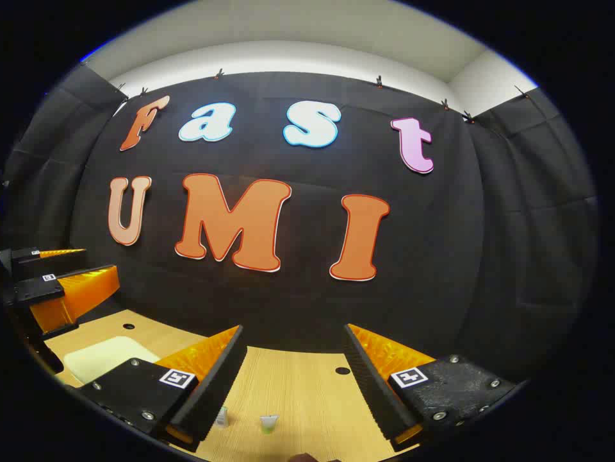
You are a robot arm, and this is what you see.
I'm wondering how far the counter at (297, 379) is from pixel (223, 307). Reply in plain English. A straight line from pixel (223, 307) to the counter at (297, 379) would be 38cm long.
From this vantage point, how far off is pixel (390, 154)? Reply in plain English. Seen from the camera, pixel (390, 154) lies at a depth of 65cm.
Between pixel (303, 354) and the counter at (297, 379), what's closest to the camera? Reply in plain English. Weighing pixel (303, 354) against the counter at (297, 379) for camera distance, the nearer is the counter at (297, 379).
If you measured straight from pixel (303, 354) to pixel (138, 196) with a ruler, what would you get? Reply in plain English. The distance of pixel (303, 354) from pixel (138, 196) is about 93cm.
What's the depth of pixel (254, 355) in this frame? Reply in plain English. Looking through the camera, pixel (254, 355) is about 61cm away.
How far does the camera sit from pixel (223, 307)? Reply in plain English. The scene depth at pixel (223, 307) is 63cm.
